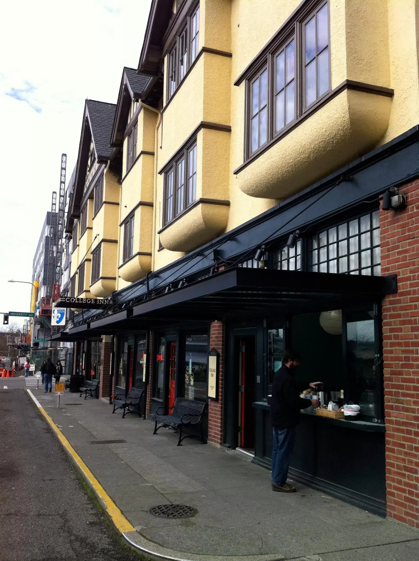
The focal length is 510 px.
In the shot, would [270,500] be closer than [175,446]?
Yes

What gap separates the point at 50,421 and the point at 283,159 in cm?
1072

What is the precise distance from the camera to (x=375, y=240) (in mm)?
6730

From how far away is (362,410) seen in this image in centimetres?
655

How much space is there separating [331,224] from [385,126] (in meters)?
1.66

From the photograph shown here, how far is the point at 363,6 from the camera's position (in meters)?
6.55

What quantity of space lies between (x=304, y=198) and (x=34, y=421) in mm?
11545

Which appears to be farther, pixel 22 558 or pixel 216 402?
pixel 216 402

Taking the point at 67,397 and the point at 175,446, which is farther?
the point at 67,397

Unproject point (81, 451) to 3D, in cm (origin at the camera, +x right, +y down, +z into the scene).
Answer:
(-247, 331, 995)

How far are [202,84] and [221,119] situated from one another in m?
0.89

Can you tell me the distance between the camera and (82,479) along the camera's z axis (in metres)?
8.04

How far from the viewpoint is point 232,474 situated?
8.20 m

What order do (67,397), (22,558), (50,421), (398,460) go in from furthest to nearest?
(67,397), (50,421), (398,460), (22,558)

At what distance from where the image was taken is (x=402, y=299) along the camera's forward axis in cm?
597

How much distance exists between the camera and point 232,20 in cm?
1140

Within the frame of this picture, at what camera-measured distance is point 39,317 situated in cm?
6350

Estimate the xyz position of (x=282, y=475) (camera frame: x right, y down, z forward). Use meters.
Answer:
(1.01, 2.69, 7.11)

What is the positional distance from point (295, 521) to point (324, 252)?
3816mm

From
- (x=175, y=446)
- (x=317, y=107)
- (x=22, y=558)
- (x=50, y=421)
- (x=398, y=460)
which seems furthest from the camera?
(x=50, y=421)

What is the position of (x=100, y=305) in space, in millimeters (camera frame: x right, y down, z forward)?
(-4411, 1000, 20766)

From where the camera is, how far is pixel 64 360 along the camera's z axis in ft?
139

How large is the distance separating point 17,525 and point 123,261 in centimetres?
1293
